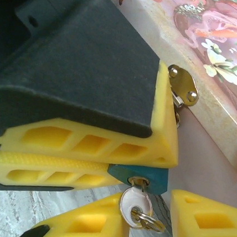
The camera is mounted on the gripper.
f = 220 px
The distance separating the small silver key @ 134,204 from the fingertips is 19 mm.
